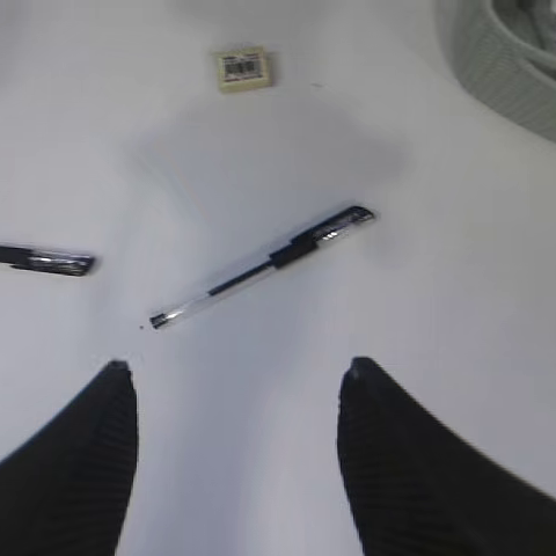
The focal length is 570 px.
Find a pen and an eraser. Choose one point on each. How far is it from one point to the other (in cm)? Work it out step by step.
Pen: pixel (262, 268), depth ≈ 34.8 cm
Eraser: pixel (246, 66), depth ≈ 35.5 cm
Difference across the image ≈ 12.6 cm
Depth difference = 35.5 - 34.8 = 0.7 cm
Distance = √(difference across the image² + depth difference²) = √(12.6² + 0.7²) = 12.6 cm
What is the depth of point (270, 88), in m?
0.363
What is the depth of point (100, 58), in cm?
37.1
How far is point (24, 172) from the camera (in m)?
0.365
